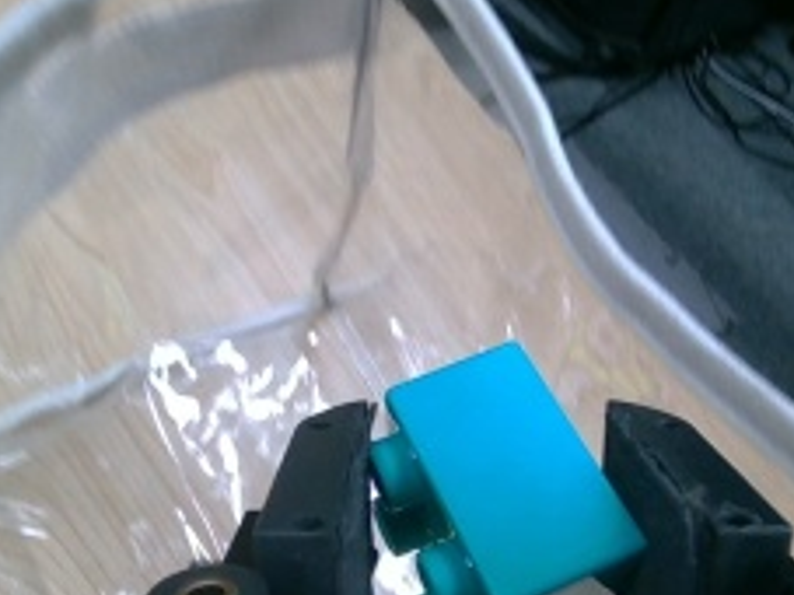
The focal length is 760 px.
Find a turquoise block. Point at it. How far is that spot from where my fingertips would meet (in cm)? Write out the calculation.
Where the fingertips would meet: at (486, 454), depth ≈ 11.2 cm
Turquoise block: at (494, 502), depth ≈ 8.9 cm
Ahead = object depth − fingertip depth = 8.9 − 11.2 = -2.3 cm
Right of the fingertips ≈ -0.1 cm
Down from the fingertips ≈ 0.4 cm
Straight-line distance = √(ahead² + right² + down²) = √((-2.3)² + (-0.1)² + 0.4²) = 2.3 cm
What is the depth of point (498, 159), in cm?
43.2
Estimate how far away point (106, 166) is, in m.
0.358
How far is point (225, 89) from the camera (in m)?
0.402
